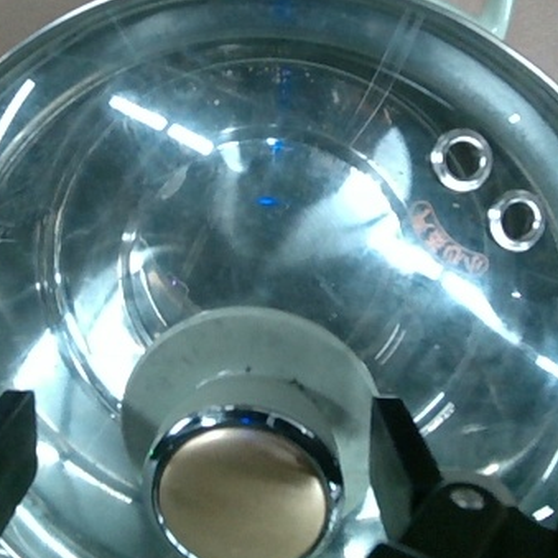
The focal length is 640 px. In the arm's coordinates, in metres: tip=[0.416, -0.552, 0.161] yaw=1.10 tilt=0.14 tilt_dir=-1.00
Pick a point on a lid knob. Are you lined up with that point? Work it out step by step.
Lid knob: at (242, 484)
Going straight down, the gripper lands at: (203, 435)
Error right in the picture: about 0.013 m
Error up in the picture: about 0.008 m (measured in the arm's xy plane; from this camera angle, the point appears below the landing spot)
Picture right, in the arm's axes = (cos(yaw), sin(yaw)) = (cos(1.10), sin(1.10)) = (0.454, 0.891)
Picture up, in the arm's axes = (-sin(yaw), cos(yaw)) = (-0.891, 0.454)
Move = error right * picture right + error up * picture up = 0.013 * (0.454, 0.891) + 0.008 * (-0.891, 0.454) = (-0.001, 0.015) m
Target = tip + move = (0.416, -0.552) + (-0.001, 0.015) = (0.415, -0.537) m
Length of the move = sqrt((-0.001)^2 + 0.015^2) = 0.015 m
Lined up (within 0.02 m)? 0.015 < 0.02, so yes
